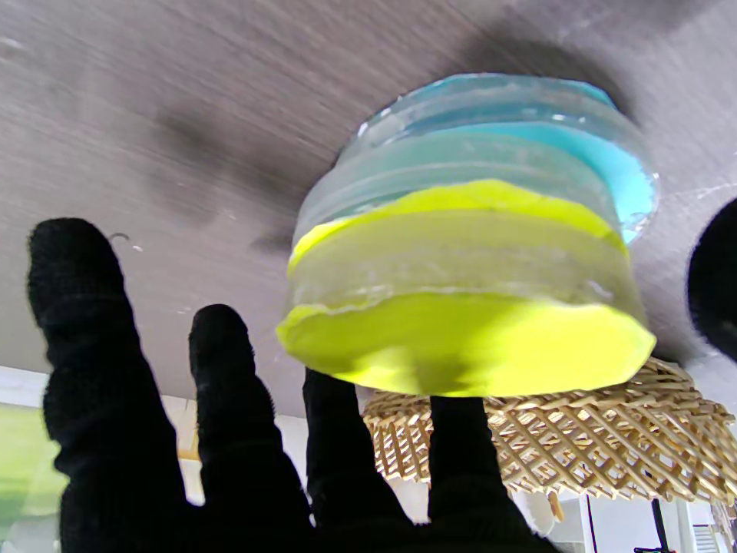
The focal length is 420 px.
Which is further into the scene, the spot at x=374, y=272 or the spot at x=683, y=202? The spot at x=683, y=202.
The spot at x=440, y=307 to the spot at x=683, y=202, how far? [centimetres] Roughly 10.3 cm.
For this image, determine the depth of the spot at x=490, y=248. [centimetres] Roughly 7.8 cm.
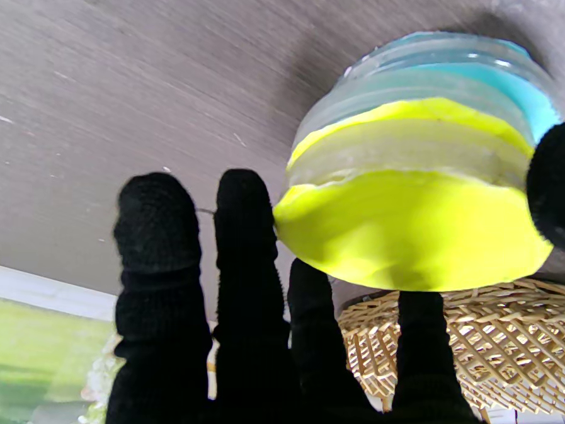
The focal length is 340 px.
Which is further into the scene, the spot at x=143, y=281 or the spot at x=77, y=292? The spot at x=77, y=292.
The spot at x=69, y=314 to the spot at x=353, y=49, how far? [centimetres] Roughly 54.5 cm.
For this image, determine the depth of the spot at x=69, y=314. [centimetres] Roughly 50.7 cm.
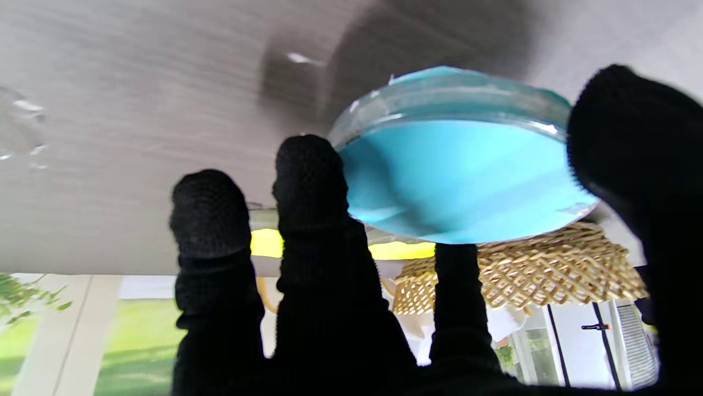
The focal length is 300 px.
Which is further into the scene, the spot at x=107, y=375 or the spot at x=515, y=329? The spot at x=515, y=329.
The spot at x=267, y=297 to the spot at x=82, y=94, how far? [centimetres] Roughly 53.6 cm.
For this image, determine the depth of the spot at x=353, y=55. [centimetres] Roughly 9.3 cm.
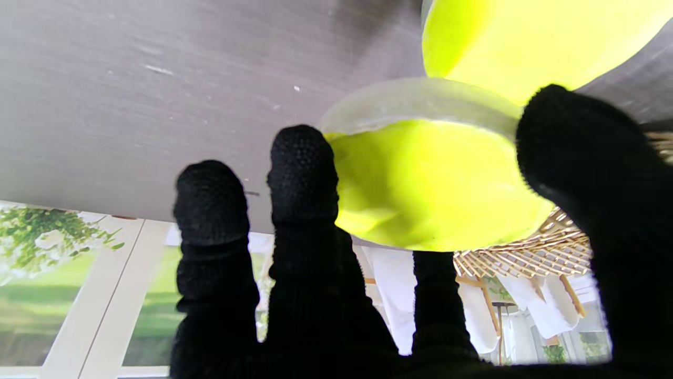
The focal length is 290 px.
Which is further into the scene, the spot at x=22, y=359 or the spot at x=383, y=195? The spot at x=22, y=359.
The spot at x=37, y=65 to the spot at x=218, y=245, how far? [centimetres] Roughly 20.3 cm.
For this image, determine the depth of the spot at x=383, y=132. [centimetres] Roughly 8.9 cm.
